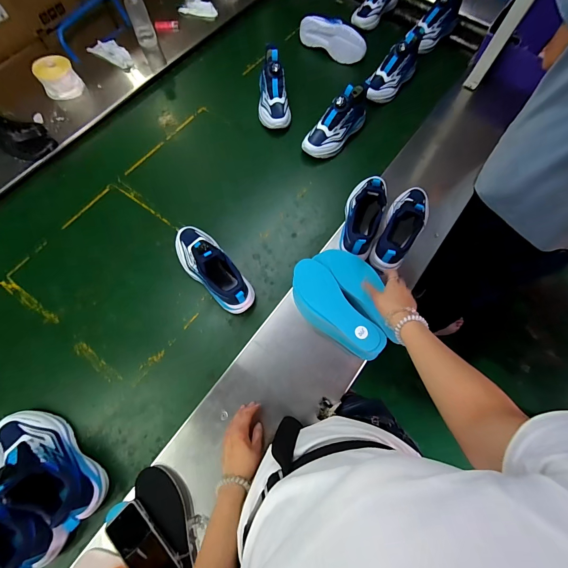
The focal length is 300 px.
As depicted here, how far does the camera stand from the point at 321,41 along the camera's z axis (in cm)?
98.6

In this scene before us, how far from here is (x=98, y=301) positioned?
2.426ft

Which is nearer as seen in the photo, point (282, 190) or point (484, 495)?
point (484, 495)

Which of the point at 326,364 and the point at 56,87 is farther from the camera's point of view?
the point at 56,87

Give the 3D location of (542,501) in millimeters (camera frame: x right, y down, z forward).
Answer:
(139, 117, 161)

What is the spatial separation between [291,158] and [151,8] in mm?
794

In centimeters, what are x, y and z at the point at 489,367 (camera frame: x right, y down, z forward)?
(90.7, 36.9, 132.0)

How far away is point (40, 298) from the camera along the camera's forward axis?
0.738m

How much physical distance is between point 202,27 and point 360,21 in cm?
54.5

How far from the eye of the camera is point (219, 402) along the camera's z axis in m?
0.636

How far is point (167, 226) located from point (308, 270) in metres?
0.405

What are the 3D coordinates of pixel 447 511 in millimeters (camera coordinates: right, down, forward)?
(99, 138, 182)

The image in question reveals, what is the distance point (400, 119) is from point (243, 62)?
1.824 feet

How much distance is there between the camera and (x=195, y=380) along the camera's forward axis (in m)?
0.683

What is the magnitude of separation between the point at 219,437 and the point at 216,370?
141 mm

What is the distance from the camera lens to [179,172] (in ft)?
2.838

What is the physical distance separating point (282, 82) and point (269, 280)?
57.4 cm

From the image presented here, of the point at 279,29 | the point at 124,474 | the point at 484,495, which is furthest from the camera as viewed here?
the point at 279,29

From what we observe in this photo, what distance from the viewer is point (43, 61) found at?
32.88 inches

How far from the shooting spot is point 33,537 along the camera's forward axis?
1.694 feet

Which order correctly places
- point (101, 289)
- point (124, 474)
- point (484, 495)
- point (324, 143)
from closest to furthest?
1. point (484, 495)
2. point (124, 474)
3. point (101, 289)
4. point (324, 143)

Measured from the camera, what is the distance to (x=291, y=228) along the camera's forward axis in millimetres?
806

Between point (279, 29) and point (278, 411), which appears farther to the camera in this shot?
point (279, 29)
